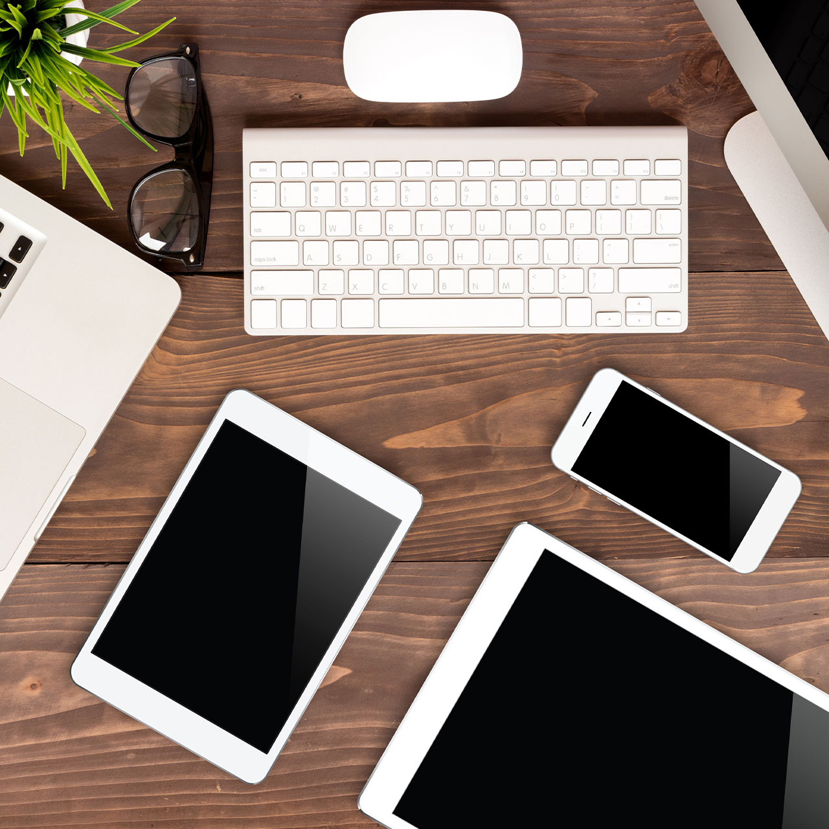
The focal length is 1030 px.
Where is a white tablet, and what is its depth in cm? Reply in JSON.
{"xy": [245, 587], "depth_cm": 64.5}
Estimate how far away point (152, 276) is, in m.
0.636
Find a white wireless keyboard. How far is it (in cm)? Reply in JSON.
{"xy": [465, 230], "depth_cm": 63.2}
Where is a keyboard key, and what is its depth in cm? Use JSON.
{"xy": [453, 313], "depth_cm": 63.4}
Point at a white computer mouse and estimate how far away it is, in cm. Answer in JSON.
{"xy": [432, 56], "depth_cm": 62.1}
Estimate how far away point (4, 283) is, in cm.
63.0
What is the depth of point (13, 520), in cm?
62.5
